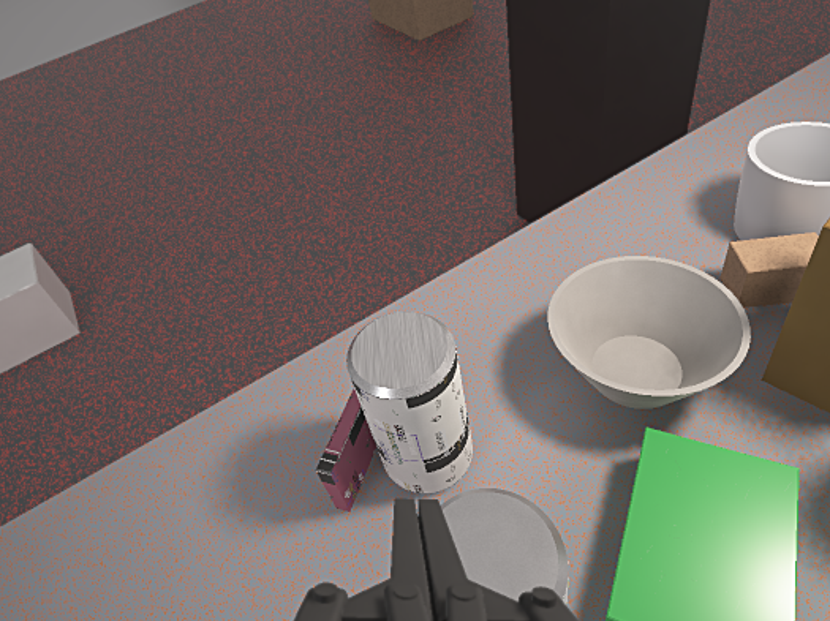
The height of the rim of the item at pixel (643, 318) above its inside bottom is 2.2 inches.
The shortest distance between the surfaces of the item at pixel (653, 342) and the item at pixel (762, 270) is 1.7 inches.
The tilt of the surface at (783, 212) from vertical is 2°.
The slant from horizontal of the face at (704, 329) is 63°.
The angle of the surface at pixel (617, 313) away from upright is 27°.
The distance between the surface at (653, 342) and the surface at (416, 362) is 8.8 inches.
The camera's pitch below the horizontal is 46°.
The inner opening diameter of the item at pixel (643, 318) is 4.7 inches.
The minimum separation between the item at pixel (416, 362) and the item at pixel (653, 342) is 2.9 inches.
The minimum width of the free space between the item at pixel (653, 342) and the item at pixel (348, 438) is 5.0 inches.
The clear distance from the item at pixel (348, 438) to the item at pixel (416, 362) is 0.2 inches.
